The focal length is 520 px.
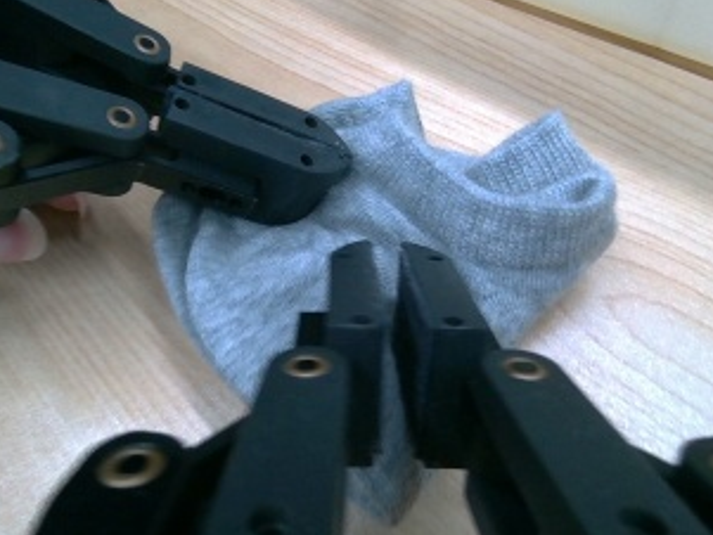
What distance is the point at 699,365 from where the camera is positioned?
10.8 cm

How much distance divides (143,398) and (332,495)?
0.272 ft

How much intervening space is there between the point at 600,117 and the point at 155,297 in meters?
0.13

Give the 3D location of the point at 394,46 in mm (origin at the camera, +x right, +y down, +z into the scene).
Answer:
(13, -75, 174)

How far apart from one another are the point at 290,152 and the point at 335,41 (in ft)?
0.33

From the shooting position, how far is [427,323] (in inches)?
2.79

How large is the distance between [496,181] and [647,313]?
1.96 inches

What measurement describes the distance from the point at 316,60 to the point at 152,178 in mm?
94

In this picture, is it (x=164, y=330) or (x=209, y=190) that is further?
(x=164, y=330)

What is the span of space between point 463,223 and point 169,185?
59 millimetres

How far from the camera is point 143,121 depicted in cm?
9.2

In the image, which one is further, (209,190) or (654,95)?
(654,95)

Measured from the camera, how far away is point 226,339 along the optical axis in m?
0.09

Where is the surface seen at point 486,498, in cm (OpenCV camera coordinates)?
(1.7, 3.0, 6.6)

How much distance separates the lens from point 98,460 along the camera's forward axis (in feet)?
0.18

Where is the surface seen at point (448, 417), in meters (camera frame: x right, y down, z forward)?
(0.013, 0.022, 0.074)

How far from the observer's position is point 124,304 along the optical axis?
0.13 m

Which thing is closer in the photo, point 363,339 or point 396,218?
point 363,339

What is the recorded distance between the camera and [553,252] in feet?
0.30

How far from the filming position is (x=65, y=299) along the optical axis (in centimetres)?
13.3

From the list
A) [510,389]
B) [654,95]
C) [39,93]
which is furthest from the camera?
[654,95]

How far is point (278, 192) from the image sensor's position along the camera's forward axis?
100mm

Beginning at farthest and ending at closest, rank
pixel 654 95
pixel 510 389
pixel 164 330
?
pixel 654 95, pixel 164 330, pixel 510 389
